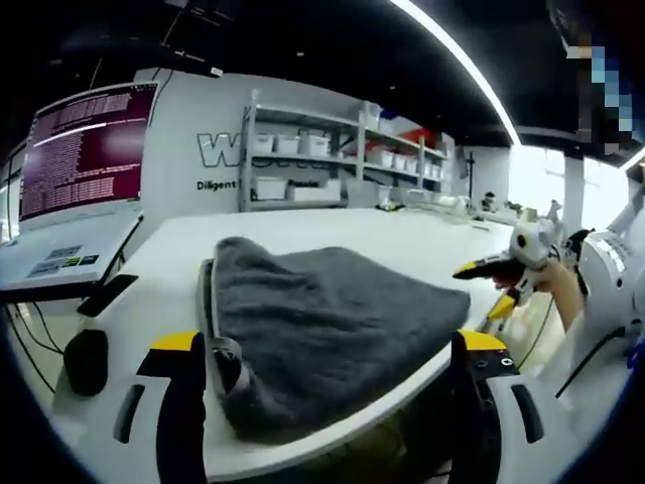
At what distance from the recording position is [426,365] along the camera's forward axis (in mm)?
178

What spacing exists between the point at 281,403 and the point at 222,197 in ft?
9.36

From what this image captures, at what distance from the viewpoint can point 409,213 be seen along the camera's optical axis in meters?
1.52

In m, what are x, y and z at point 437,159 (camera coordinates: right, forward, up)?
(2.791, 4.617, 2.074)

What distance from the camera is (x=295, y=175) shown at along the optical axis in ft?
9.96

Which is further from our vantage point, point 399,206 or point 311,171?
point 311,171

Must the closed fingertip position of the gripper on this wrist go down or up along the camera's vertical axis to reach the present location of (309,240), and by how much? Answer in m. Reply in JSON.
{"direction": "up", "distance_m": 0.055}

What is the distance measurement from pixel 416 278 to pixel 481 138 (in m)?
6.69

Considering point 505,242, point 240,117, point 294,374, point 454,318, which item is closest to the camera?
point 294,374

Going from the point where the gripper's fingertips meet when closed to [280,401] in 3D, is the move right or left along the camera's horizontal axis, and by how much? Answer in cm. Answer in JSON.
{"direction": "left", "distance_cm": 3.4}

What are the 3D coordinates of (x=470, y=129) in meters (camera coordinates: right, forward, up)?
(3.803, 4.182, 2.994)

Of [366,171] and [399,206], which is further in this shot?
[366,171]

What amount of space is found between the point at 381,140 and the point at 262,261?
3705mm

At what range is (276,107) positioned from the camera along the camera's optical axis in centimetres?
206.7

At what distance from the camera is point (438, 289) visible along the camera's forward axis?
0.996 ft

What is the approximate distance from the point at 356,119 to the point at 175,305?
3.44 m

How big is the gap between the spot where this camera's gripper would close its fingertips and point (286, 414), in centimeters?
8.5

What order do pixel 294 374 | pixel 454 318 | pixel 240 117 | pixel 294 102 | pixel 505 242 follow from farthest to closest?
pixel 294 102 > pixel 240 117 > pixel 505 242 > pixel 454 318 > pixel 294 374

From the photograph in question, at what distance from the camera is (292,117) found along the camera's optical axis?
7.907ft

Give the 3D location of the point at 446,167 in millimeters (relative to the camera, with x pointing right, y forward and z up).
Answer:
(3076, 4666, 1906)

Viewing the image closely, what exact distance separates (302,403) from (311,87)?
3745 millimetres

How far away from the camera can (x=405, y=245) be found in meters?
0.63

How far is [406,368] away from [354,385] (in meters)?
0.06

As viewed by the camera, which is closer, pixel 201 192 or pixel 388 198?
pixel 201 192

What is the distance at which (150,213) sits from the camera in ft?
6.42

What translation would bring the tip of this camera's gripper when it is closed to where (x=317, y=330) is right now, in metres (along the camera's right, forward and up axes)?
(-0.008, 0.096, -0.046)

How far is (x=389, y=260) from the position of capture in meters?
0.49
